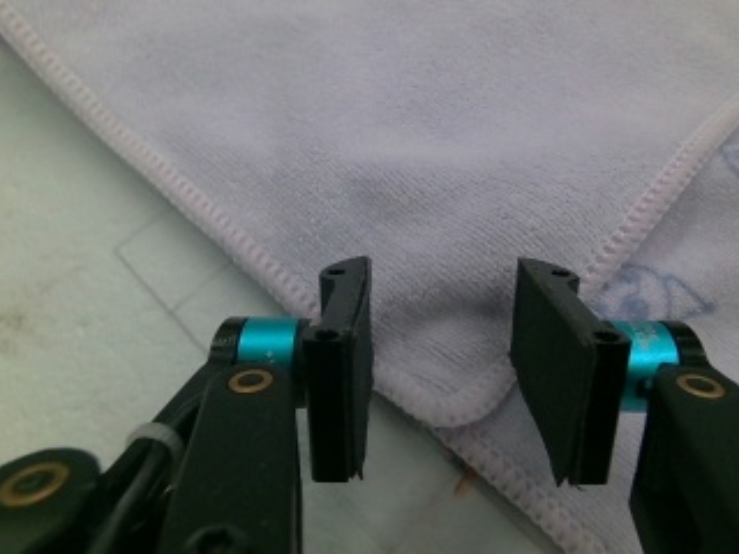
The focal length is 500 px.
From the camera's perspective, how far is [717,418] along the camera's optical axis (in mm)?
60

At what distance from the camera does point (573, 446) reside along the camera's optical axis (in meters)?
0.071

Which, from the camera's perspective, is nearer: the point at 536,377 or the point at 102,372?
the point at 536,377

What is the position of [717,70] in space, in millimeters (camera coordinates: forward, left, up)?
(139, -101, 60)

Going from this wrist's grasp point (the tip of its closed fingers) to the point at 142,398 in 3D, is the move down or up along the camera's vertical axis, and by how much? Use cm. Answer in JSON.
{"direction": "down", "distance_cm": 1.9}

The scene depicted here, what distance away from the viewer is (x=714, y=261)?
10.1cm

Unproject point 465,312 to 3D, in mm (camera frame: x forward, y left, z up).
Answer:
(99, -19, -7)

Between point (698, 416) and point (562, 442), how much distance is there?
0.065ft

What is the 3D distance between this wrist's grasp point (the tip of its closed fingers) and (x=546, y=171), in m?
0.041

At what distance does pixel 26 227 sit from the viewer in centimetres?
13.1

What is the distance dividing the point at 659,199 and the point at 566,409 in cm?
6.3

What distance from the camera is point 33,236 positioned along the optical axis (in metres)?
0.130

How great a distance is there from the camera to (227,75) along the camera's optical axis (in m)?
0.137

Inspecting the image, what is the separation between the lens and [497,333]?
0.097 meters

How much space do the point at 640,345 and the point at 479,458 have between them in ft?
0.142

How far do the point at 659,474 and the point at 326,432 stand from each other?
46mm

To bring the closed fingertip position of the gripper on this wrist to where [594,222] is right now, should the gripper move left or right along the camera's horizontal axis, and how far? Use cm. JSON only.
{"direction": "right", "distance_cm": 3.3}

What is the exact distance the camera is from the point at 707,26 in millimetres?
149

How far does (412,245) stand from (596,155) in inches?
2.12

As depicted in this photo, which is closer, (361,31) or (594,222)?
(594,222)

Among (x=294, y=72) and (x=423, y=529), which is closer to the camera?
(x=423, y=529)

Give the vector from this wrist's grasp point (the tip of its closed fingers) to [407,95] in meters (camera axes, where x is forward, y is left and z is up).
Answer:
(0.021, 0.005, 0.056)

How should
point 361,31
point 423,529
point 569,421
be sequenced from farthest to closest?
point 361,31 → point 423,529 → point 569,421

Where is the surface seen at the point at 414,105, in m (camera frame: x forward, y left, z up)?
(0.132, -0.012, 0.046)

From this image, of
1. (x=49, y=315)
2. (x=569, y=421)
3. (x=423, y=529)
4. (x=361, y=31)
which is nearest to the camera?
(x=569, y=421)

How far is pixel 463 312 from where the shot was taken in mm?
99

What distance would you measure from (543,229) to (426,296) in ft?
0.097
